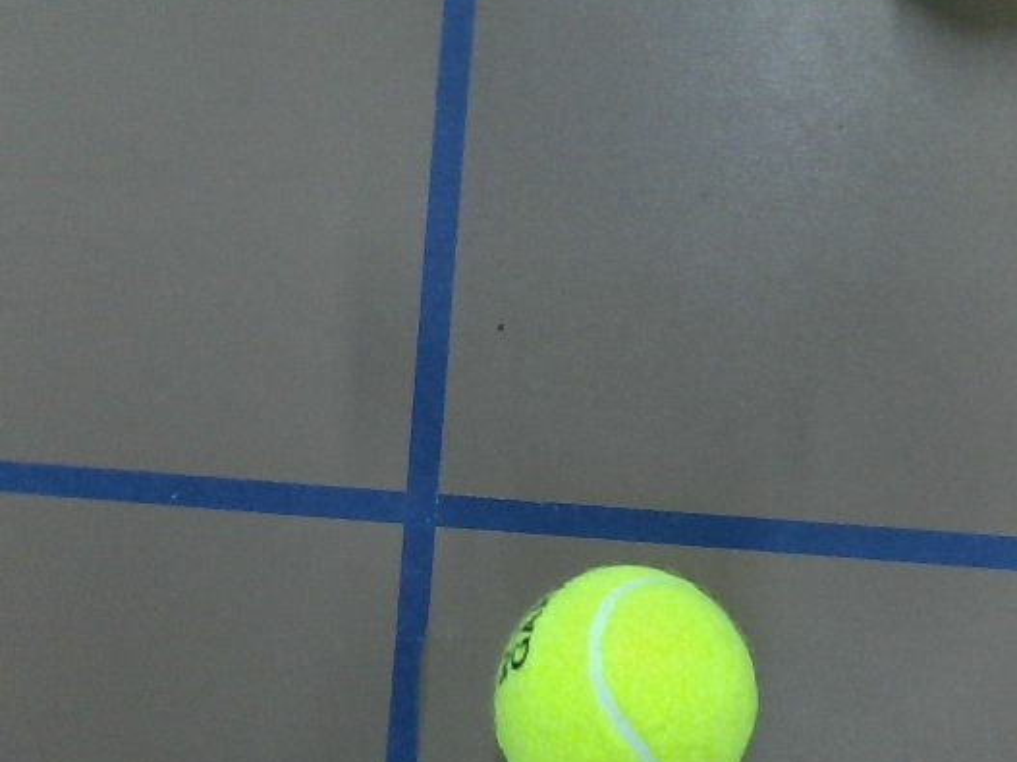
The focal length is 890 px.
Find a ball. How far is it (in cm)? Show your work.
Pixel: (628, 695)
Edges: (502, 656), (745, 746)
Span in the image = sqrt((745 - 502)**2 + (746 - 656)**2) = 259 px
Real span ~ 6.5 cm
Distance = focal length * real span / span in the image = 890 * 6.5 / 259 = 22.3 cm
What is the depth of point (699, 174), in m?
0.272
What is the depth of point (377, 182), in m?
0.278
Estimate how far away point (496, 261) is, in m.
0.276
